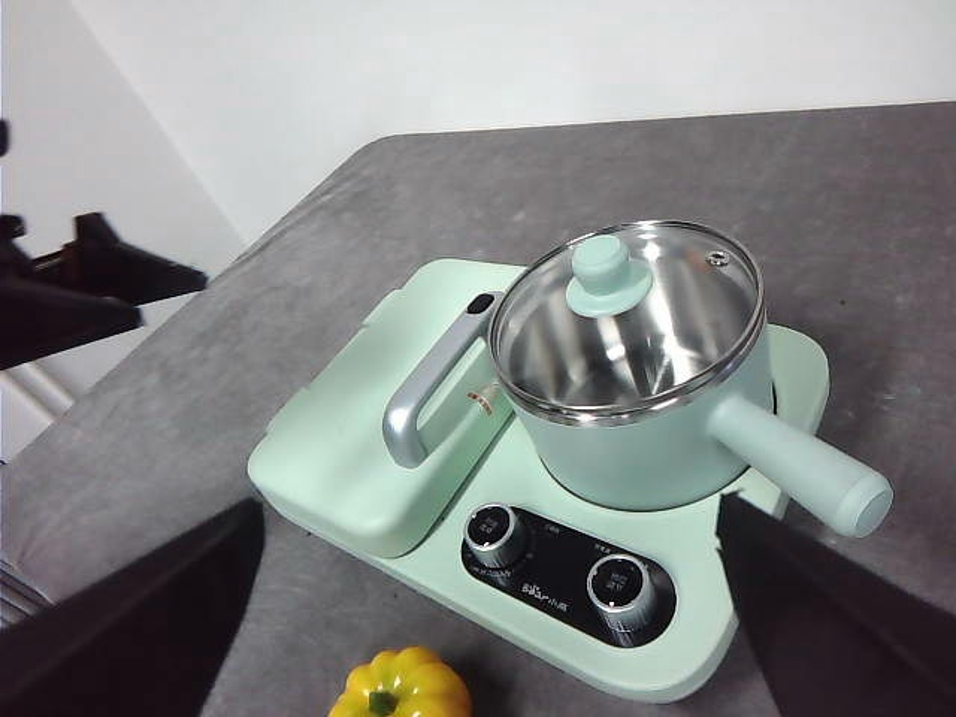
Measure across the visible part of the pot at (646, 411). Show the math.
Real size ≈ 17.6 cm
Edges: (632, 509), (664, 221)
Apparent size = √((664 − 632)² + (509 − 221)²) = 290 px
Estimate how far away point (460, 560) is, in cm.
40.9
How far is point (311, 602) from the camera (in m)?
0.497
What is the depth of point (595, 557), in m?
0.377
